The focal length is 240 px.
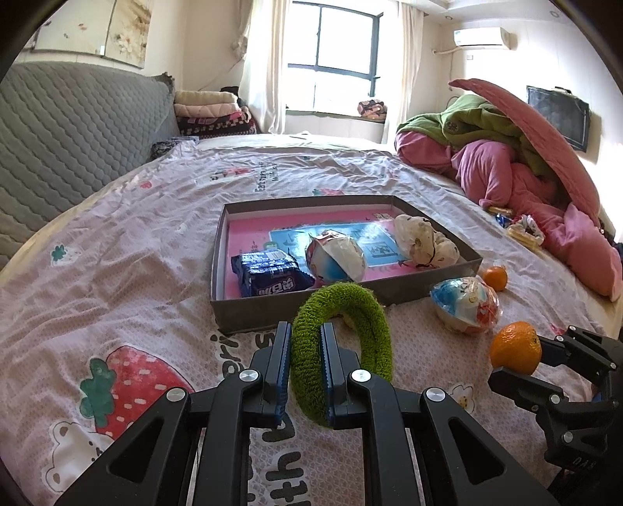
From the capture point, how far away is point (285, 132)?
2543mm

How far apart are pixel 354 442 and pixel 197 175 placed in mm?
641

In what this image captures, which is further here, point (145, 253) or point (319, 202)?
point (319, 202)

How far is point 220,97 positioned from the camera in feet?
4.655

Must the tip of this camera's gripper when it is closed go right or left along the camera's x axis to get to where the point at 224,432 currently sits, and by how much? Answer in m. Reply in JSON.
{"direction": "left", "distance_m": 0.023}

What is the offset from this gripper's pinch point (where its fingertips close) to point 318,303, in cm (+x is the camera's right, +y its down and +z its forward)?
(0.6, -1.5, 0.0)

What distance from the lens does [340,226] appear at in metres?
0.359

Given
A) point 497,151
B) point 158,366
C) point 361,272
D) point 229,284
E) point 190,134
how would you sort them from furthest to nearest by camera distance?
point 190,134 → point 497,151 → point 229,284 → point 361,272 → point 158,366

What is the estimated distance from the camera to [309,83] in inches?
105.80

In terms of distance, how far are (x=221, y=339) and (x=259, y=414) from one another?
0.131m

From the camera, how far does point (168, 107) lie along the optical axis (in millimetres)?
1117

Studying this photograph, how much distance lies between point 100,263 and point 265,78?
2651 mm

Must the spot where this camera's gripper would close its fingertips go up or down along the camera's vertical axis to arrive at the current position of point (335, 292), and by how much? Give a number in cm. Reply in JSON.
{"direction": "up", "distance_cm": 2.1}

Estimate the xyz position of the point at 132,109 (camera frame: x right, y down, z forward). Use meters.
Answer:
(-0.860, -0.775, 0.749)

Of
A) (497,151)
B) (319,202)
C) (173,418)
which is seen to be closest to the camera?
(173,418)

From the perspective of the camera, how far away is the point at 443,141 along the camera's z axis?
79.9 centimetres

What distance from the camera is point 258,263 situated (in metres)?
0.222

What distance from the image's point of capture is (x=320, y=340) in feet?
0.365

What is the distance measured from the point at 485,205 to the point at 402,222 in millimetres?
526

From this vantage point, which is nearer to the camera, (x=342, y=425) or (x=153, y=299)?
(x=342, y=425)

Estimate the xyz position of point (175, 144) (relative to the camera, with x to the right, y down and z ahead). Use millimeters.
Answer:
(-705, -655, 1018)

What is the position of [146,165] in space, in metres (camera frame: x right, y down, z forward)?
(-0.625, -0.396, 0.717)

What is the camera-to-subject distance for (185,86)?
1.858m

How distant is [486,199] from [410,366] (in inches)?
26.41

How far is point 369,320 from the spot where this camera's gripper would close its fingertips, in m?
0.038

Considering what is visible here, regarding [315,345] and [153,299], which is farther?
[153,299]

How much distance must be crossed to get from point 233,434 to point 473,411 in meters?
0.176
